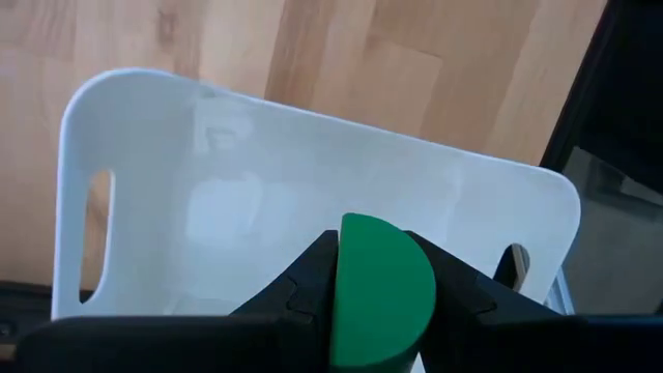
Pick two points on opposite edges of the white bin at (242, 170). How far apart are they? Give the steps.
Actual size ≈ 18.9 cm
Edge pixels: (57, 194), (570, 184)
Size in the image = sqrt((570 - 57)^2 + (194 - 184)^2) = 513 px
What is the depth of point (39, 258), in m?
0.191
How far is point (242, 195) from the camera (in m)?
0.198
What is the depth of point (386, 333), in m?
0.062
